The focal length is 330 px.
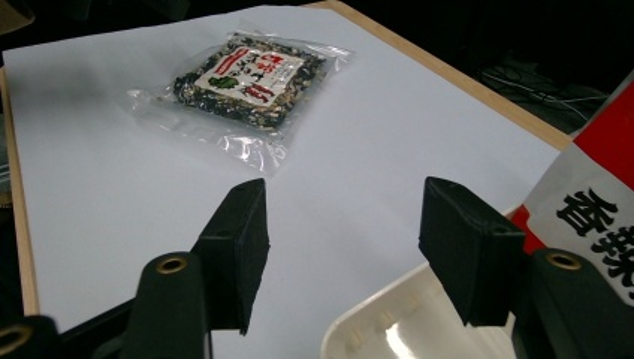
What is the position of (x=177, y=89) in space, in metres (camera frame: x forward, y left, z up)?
(0.382, 0.164, 0.107)

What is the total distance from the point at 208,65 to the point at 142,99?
9.4cm

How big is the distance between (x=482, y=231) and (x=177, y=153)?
321 mm

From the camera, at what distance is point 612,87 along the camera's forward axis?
1.686 m

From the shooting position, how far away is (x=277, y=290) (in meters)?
0.245

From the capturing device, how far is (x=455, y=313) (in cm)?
23.8

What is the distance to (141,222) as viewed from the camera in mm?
277

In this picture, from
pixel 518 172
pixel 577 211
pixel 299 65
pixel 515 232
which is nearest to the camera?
pixel 515 232

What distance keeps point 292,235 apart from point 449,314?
0.135 meters

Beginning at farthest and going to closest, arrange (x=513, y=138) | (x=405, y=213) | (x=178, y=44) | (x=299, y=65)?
(x=178, y=44), (x=299, y=65), (x=513, y=138), (x=405, y=213)

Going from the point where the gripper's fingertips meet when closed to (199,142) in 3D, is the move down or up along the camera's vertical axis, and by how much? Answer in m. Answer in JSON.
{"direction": "up", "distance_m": 0.045}

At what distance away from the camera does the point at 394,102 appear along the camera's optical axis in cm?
42.0

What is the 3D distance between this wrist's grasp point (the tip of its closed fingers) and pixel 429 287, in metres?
0.167

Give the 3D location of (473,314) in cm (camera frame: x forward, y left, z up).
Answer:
(7.4, -3.6, -3.1)

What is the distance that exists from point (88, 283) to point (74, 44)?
1.307 feet

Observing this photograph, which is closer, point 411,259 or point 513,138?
point 411,259

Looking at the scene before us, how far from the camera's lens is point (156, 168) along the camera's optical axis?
318mm

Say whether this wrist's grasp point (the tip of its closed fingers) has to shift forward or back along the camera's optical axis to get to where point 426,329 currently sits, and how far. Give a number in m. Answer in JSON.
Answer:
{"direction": "forward", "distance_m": 0.116}

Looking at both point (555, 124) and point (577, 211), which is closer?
point (577, 211)

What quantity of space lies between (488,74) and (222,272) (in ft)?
6.930

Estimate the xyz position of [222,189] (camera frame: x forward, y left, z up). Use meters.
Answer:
(0.306, 0.089, -0.009)

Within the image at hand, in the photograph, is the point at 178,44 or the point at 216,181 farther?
the point at 178,44

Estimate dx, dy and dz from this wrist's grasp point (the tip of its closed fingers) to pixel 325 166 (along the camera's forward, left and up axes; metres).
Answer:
(0.223, 0.000, 0.020)

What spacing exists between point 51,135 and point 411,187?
1.248 ft

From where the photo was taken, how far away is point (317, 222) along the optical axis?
0.949 ft

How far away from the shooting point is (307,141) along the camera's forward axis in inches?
14.15

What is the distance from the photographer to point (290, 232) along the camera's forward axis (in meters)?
0.280
